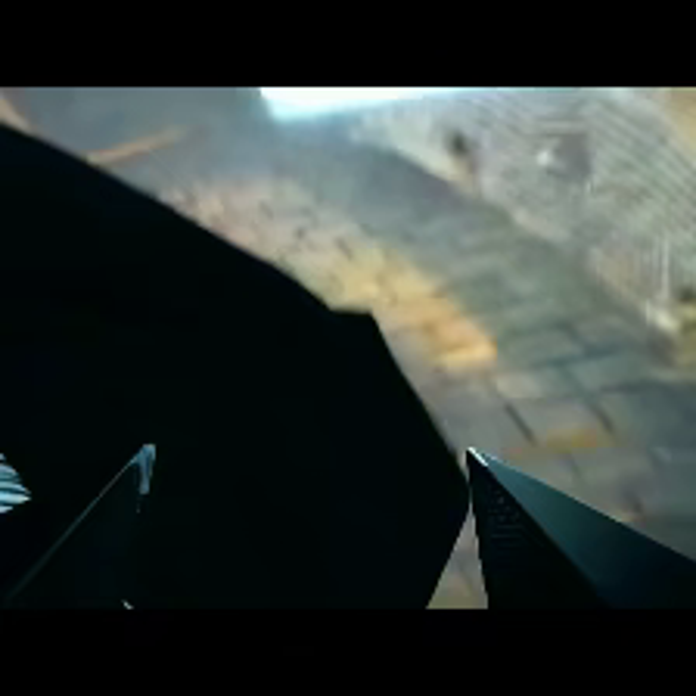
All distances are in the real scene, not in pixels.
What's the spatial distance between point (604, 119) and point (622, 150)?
0.7 in.

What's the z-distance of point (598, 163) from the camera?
14.0 in.

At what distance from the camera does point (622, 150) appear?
13.9 in.

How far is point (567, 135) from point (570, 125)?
0.2 in.

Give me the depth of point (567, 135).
14.1 in.

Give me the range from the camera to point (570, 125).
14.1 in.

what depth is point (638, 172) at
13.9 in.

